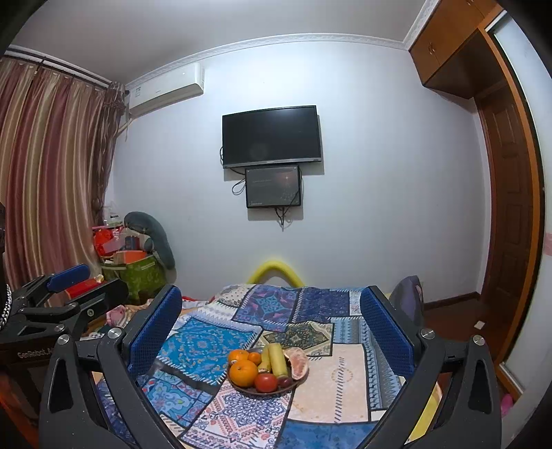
Does this frame include the plate? True or false?
True
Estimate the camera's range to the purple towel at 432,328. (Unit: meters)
Not in the image
